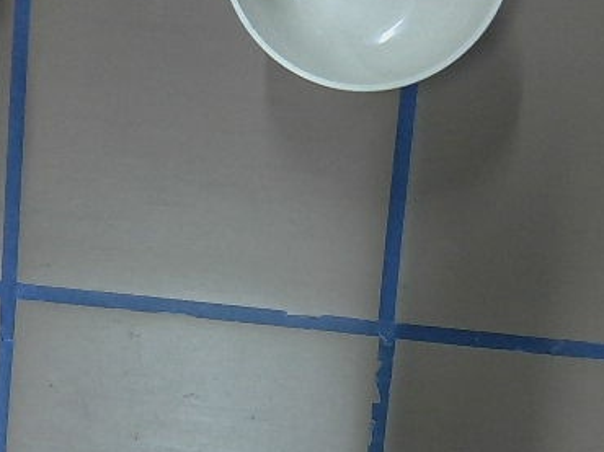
pixel (273, 376) observed depth = 47.3 centimeters
pixel (217, 268) observed depth = 47.6 centimeters
measured depth of pixel (404, 379) = 46.7 centimeters
measured depth of pixel (497, 67) = 46.5 centimeters
depth to pixel (320, 395) = 47.1 centimeters
Euclidean pixel (404, 379)–pixel (144, 320) = 16.8 centimeters
depth at pixel (144, 320) = 47.9 centimeters
